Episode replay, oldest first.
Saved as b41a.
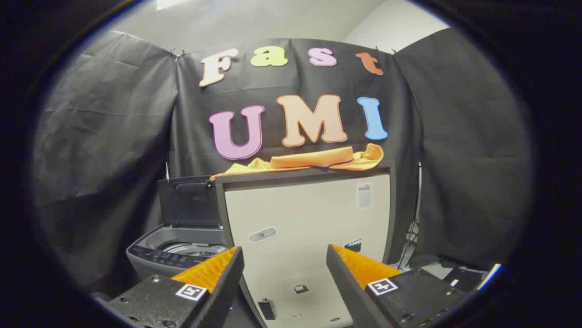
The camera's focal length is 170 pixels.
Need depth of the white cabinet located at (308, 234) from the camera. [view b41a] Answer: about 12.3 in
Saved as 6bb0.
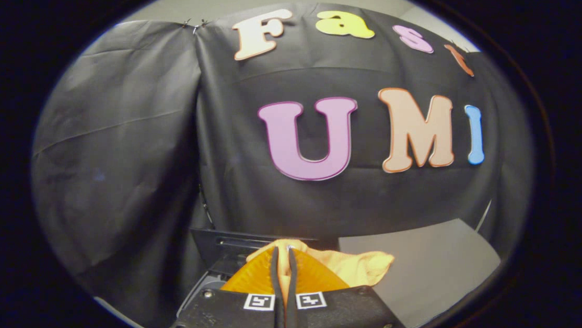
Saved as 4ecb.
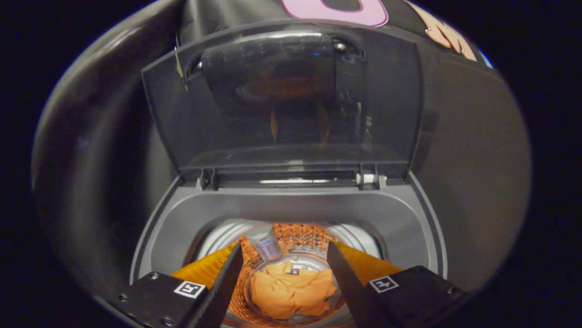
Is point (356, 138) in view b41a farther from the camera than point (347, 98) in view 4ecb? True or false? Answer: true
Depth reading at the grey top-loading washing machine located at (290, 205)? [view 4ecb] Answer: about 8.3 in
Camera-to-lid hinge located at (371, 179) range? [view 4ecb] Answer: about 7.8 in
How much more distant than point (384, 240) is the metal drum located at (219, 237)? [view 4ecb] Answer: about 1.9 in
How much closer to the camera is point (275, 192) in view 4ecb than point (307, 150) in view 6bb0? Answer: 13.4 in
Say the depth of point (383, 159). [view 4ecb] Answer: about 8.0 in
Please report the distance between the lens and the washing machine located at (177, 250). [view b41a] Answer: about 18.7 in
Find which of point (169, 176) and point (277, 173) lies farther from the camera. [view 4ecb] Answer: point (169, 176)
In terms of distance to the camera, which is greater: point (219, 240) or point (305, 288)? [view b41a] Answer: point (219, 240)
